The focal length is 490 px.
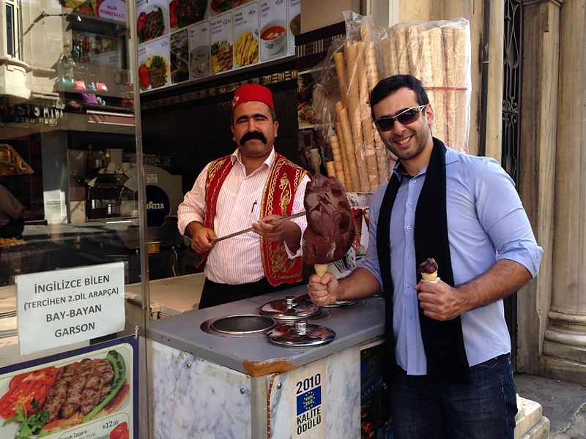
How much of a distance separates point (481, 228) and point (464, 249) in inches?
4.7

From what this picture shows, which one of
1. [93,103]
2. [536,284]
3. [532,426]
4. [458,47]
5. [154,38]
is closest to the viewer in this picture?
[93,103]

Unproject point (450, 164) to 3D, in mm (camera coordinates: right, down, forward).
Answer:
(699, -246, 2197)

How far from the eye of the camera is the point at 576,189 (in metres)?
4.96

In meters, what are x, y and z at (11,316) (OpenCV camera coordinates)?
(-0.88, 0.30, 1.55)

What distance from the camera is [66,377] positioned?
67.2 inches

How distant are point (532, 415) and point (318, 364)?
2395 millimetres

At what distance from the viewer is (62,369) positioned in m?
1.69

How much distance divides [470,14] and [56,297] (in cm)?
369

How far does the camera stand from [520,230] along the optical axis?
6.55 ft

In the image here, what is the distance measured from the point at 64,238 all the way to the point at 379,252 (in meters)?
1.36

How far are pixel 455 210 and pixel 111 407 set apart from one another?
1584 millimetres

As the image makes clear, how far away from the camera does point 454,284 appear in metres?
2.08

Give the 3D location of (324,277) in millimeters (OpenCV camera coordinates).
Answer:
(145, 265, 2250)

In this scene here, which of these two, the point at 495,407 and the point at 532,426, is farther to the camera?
the point at 532,426

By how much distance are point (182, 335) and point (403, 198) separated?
116 centimetres

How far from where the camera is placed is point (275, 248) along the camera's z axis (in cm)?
305

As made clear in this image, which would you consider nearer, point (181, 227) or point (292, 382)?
point (292, 382)

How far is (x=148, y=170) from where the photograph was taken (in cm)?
680

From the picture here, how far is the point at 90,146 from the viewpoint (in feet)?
6.01

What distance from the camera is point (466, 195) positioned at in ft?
6.91

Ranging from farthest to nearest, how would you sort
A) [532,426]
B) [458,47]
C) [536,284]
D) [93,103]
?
[536,284], [532,426], [458,47], [93,103]

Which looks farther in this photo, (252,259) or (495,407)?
(252,259)
